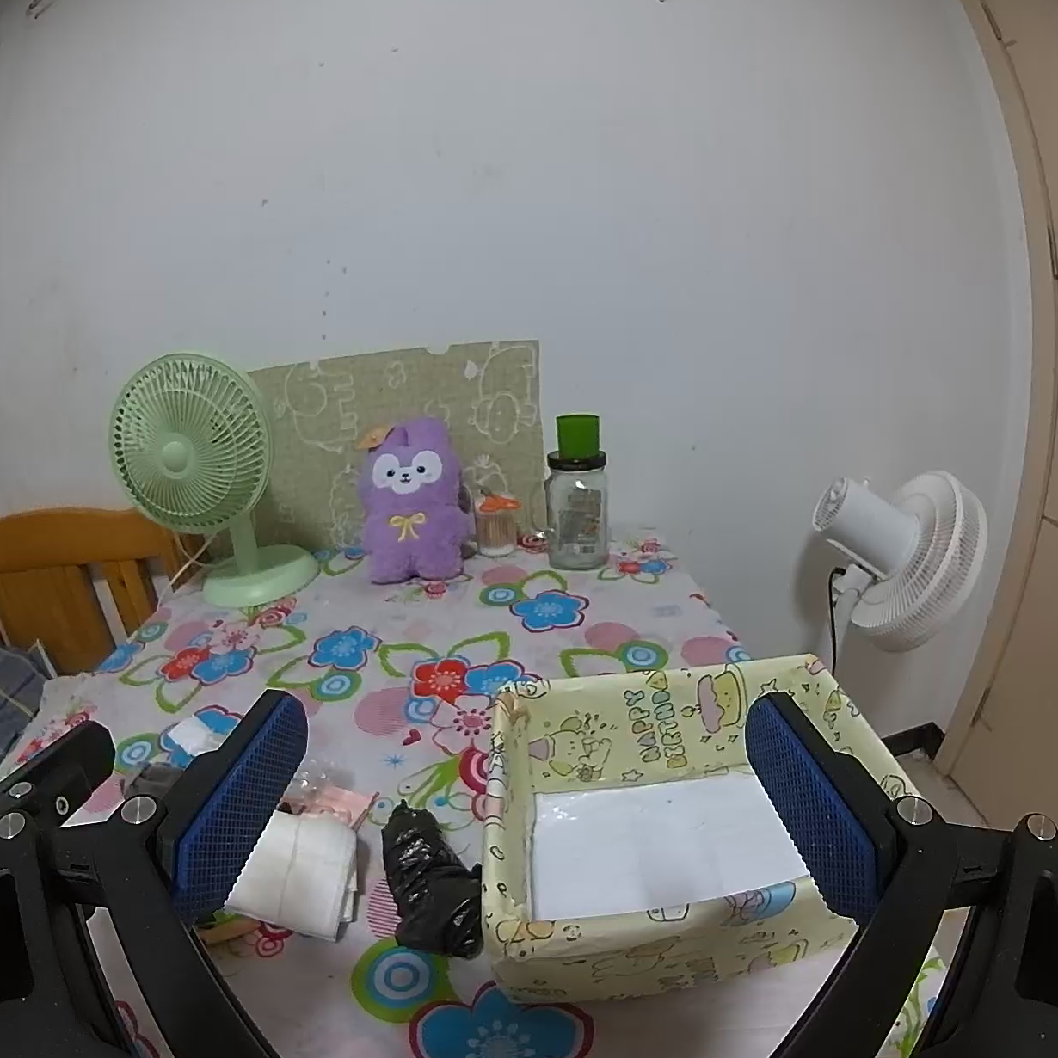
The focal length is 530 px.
[request] Could the gripper sweep through the whole left half of the photo and hit the white floor fan? Format: JSON
[reply] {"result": "no"}
[request] Which is horizontally closer to the image's left edge, the white floor fan or the purple plush? Format: JSON
[reply] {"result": "the purple plush"}
